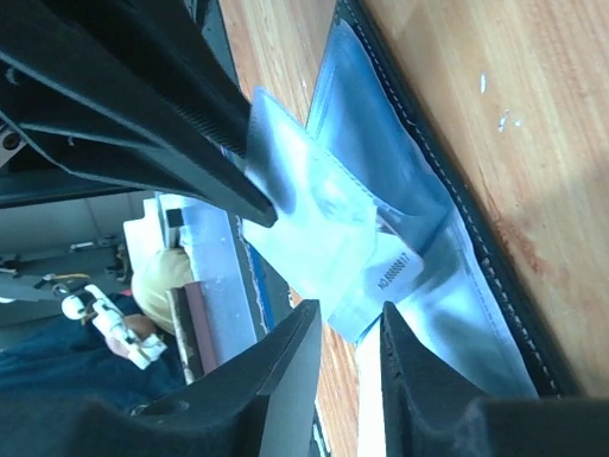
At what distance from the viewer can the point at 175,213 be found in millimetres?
831

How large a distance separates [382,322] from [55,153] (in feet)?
0.394

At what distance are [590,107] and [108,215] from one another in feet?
14.388

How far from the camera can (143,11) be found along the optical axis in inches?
5.52

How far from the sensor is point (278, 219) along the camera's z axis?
0.537 ft

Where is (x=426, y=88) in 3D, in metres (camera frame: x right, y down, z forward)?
(0.033, -0.037, 0.134)

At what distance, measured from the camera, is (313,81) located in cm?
21.2

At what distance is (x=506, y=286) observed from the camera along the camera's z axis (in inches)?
4.30

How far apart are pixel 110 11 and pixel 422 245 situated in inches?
4.12

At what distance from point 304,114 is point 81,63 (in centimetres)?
11.2

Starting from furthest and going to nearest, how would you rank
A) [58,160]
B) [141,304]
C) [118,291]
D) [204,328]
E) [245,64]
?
[118,291] > [141,304] > [204,328] > [245,64] > [58,160]

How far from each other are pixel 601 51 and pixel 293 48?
0.163m

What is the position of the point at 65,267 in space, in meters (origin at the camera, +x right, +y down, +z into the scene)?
(-0.465, 0.079, 1.066)

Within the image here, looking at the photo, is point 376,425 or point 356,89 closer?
point 356,89

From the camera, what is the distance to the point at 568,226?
94 mm

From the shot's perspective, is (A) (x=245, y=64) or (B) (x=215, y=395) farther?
(A) (x=245, y=64)

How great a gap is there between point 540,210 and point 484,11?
0.148ft

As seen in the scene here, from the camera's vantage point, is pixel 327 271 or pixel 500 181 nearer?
pixel 500 181

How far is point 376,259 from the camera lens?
140 millimetres

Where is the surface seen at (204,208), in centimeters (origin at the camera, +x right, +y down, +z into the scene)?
(-10.4, -2.1, 56.5)

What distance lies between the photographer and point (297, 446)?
4.25 inches

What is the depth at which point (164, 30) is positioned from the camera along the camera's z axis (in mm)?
143

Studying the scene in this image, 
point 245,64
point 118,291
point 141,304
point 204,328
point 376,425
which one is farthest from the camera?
point 118,291
